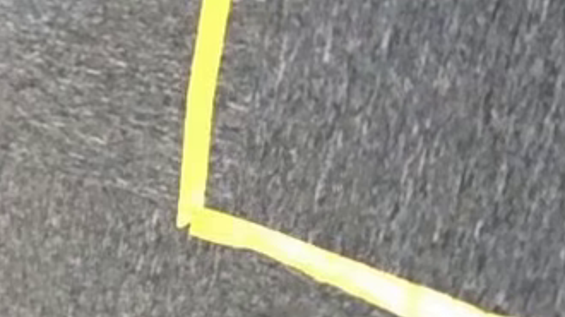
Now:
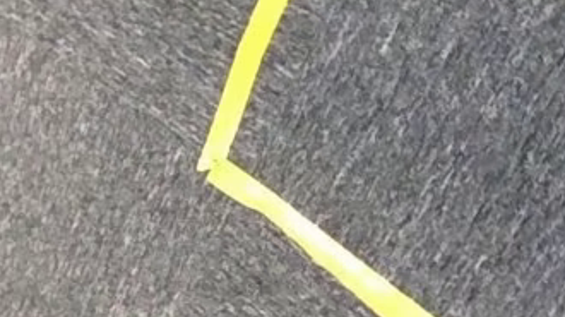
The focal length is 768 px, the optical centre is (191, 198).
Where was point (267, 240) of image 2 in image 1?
[264, 275]
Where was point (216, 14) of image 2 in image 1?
[158, 73]
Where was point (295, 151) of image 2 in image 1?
[268, 179]
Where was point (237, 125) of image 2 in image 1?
[205, 172]
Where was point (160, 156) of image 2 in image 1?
[137, 225]
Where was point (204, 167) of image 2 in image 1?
[184, 222]
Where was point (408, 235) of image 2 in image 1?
[401, 225]
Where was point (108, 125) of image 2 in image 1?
[79, 211]
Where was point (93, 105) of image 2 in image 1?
[60, 196]
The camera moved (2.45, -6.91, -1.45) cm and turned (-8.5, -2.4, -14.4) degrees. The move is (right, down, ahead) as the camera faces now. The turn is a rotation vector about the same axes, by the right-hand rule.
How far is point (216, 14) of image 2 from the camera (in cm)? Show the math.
In image 1: (158, 73)
Lens distortion: small
Corrected for the turn = (158, 73) rotated by (8.5, 2.4, 14.4) degrees = (237, -47)
Disparity in y = -47 - 14 = -61 px
Pixels from centre = -47 - 198 = -245 px
Depth = (focal length * move down - pixels from centre * move ahead) / disparity = (768 * (-6.91) - (-245) * (-1.45)) / (-61) = (-5306.88 - 355.25) / (-61) = -5662.13 / (-61) = 92.8 cm
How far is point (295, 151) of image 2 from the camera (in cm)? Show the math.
In image 1: (268, 179)
Lens distortion: small
Corrected for the turn = (268, 179) rotated by (8.5, 2.4, 14.4) degrees = (318, 89)
Disparity in y = 89 - 151 = -62 px
Pixels from centre = 89 - 198 = -109 px
Depth = (focal length * move down - pixels from centre * move ahead) / disparity = (768 * (-6.91) - (-109) * (-1.45)) / (-62) = (-5306.88 - 158.05) / (-62) = -5464.93 / (-62) = 88.1 cm
